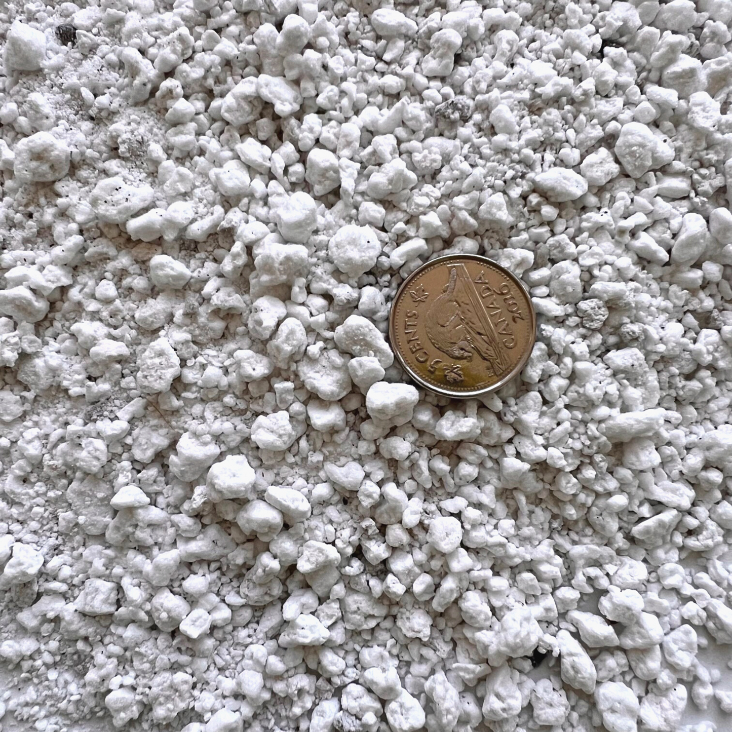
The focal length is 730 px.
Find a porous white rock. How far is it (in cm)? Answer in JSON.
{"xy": [119, 199], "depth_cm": 10.6}
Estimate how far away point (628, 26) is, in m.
0.110
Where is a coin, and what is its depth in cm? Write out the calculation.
Location: (462, 325)
Edge pixels: (390, 317), (535, 335)
Span in the image = sqrt((535 - 390)^2 + (335 - 317)^2) = 146 px
Physical span: about 2.1 cm
Distance = focal length * physical span / span in the image = 730 * 2.1 / 146 = 10.5 cm
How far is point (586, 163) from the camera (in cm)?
10.8
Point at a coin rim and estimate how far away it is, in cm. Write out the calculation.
Location: (440, 389)
Edge pixels: (453, 254), (470, 397)
Span in the image = sqrt((470 - 453)^2 + (397 - 254)^2) = 144 px
Physical span: about 2.1 cm
Distance = focal length * physical span / span in the image = 730 * 2.1 / 144 = 10.6 cm
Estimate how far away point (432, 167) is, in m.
0.107
